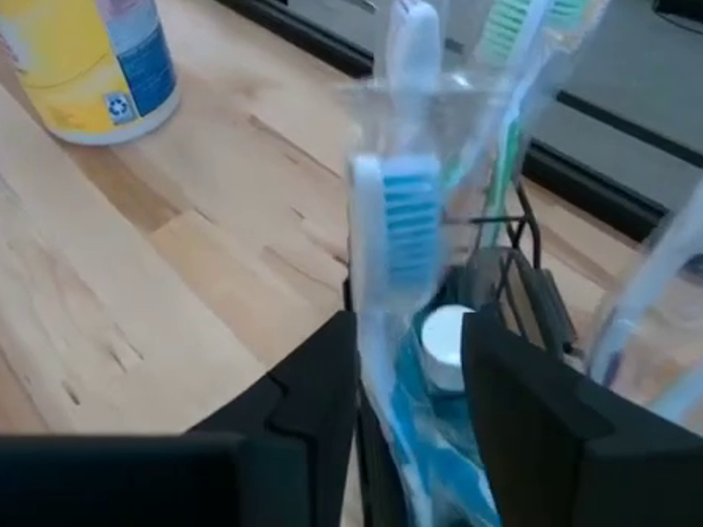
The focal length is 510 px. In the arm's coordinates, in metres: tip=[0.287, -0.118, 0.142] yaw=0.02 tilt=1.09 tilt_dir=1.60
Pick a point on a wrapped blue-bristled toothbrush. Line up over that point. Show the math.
Wrapped blue-bristled toothbrush: pixel (385, 218)
Spot straight below the gripper: (390, 525)
Offset right in the image: about -0.006 m
Offset up in the image: about 0.011 m
Image right, in the arm's axes = (cos(yaw), sin(yaw)) = (cos(0.02), sin(0.02)) = (1.000, 0.020)
Image up, in the arm's axes = (-sin(yaw), cos(yaw)) = (-0.020, 1.000)
Move = offset right * image right + offset up * image up = -0.006 * (1.000, 0.020) + 0.011 * (-0.020, 1.000) = (-0.006, 0.011) m
Target = tip + move = (0.287, -0.118) + (-0.006, 0.011) = (0.281, -0.107) m
Length of the move = sqrt((-0.006)^2 + 0.011^2) = 0.013 m
Lined up before the move (within 0.02 m)? 0.013 < 0.02, so yes
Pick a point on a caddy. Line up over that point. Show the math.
Caddy: pixel (527, 281)
Spot straight below the gripper: (390, 525)
Offset right in the image: about 0.052 m
Offset up in the image: about 0.061 m
Image right, in the arm's axes = (cos(yaw), sin(yaw)) = (cos(0.02), sin(0.02)) = (1.000, 0.020)
Image up, in the arm's axes = (-sin(yaw), cos(yaw)) = (-0.020, 1.000)
Move = offset right * image right + offset up * image up = 0.052 * (1.000, 0.020) + 0.061 * (-0.020, 1.000) = (0.051, 0.062) m
Target = tip + move = (0.287, -0.118) + (0.051, 0.062) = (0.338, -0.056) m
Length of the move = sqrt(0.051^2 + 0.062^2) = 0.080 m
Lined up before the move (within 0.02 m)? 0.080 >= 0.02, so no
